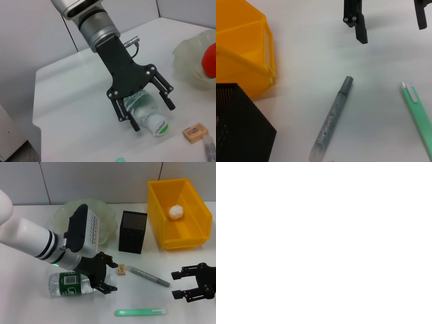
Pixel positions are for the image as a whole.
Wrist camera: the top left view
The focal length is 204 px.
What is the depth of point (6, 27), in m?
0.77
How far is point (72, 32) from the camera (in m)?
0.87
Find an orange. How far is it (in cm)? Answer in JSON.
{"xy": [210, 60], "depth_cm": 41.8}
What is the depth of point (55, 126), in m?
0.48
